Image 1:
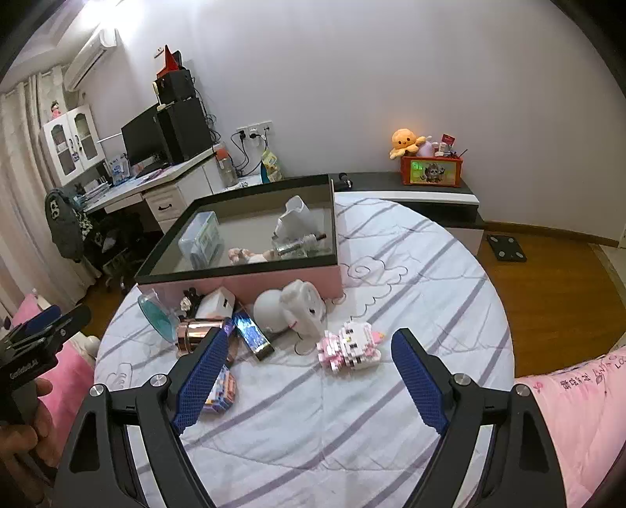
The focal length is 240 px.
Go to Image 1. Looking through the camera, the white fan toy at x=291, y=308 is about 212 millimeters away.
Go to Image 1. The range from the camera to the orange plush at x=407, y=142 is 996 millimeters.
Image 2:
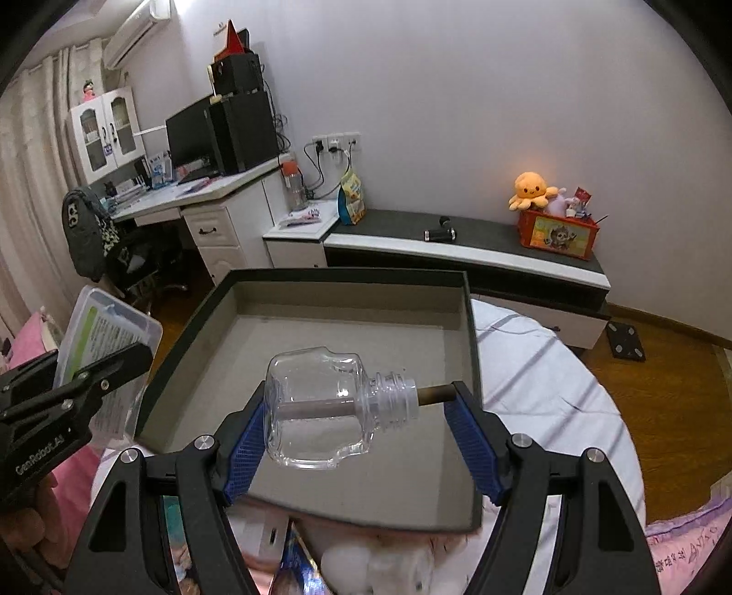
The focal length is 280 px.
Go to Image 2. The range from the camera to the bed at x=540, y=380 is 218 millimeters.
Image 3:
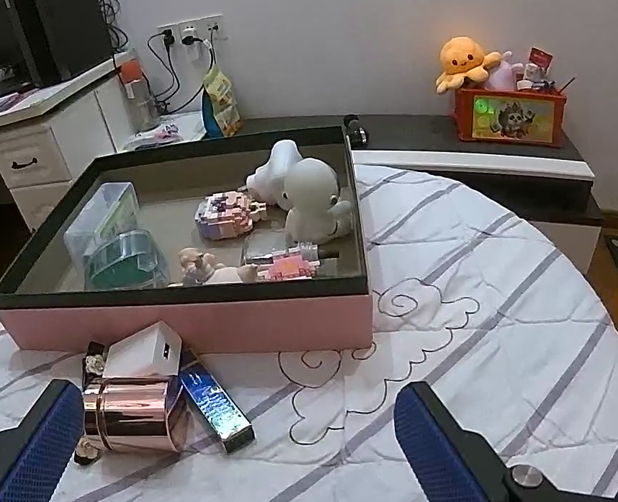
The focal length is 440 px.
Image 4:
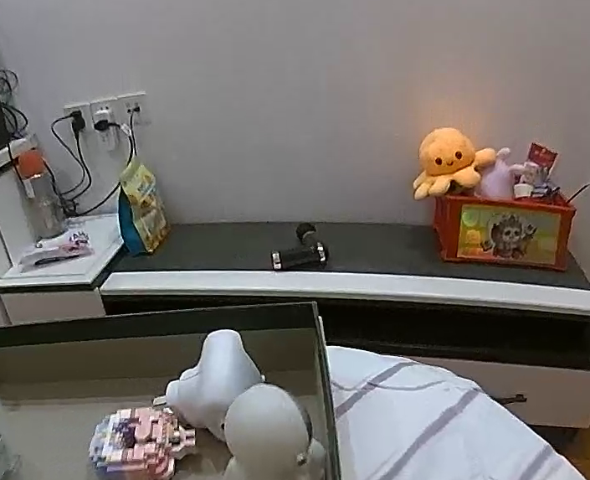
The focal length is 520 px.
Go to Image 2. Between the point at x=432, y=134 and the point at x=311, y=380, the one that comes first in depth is the point at x=311, y=380.
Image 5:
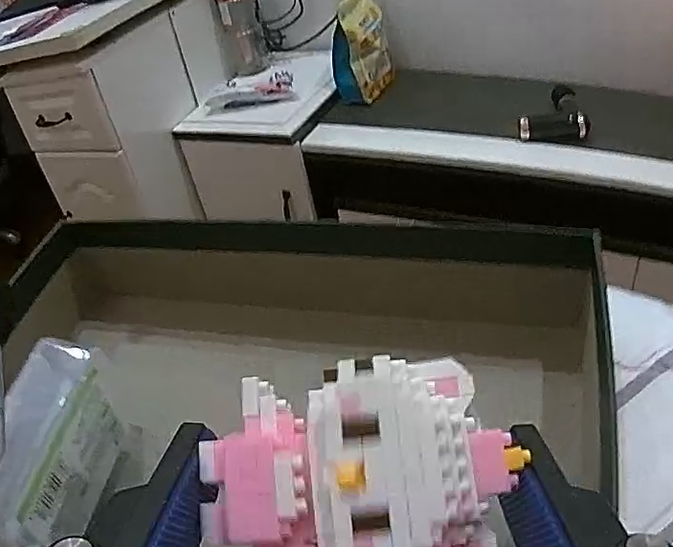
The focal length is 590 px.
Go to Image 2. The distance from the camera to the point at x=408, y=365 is 254 millimeters.
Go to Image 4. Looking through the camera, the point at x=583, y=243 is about 1302 millimeters away.
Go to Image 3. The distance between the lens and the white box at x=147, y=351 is 249 millimeters.
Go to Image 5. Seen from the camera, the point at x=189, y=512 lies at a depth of 93 millimeters.
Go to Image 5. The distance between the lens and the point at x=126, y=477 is 232 millimeters.
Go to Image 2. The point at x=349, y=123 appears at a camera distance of 1045 millimeters.
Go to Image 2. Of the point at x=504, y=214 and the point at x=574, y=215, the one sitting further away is the point at x=504, y=214.
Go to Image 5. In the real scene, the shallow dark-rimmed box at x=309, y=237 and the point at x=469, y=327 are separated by 82 millimeters, point to point.
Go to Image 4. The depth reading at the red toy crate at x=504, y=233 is 1115 millimeters.
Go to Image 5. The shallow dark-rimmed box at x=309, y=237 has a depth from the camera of 263 millimeters.
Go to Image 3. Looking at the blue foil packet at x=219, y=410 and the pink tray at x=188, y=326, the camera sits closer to the blue foil packet.
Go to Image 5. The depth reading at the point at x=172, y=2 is 1106 millimeters.
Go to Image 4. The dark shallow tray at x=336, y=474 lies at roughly 211 millimeters from the camera.
